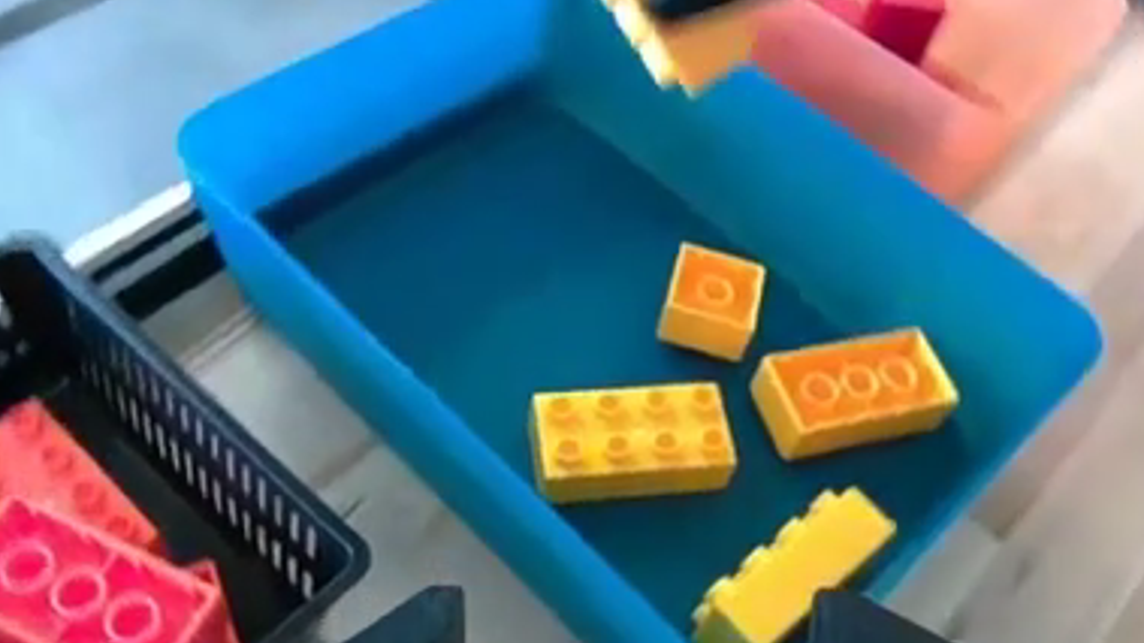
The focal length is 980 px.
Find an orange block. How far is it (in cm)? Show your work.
Pixel: (849, 393)
Endpoints: (762, 411), (945, 371)
Size in pixels = sqrt((945 - 762)^2 + (411 - 371)^2) = 187 px
Real size: about 6.9 cm
Distance from the camera = focal length * real size / size in pixels = 980 * 6.9 / 187 = 36.2 cm
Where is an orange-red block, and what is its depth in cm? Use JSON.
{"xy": [19, 460], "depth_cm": 29.1}
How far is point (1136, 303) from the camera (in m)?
0.409
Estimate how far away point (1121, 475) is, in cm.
36.2
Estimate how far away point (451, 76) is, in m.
0.384
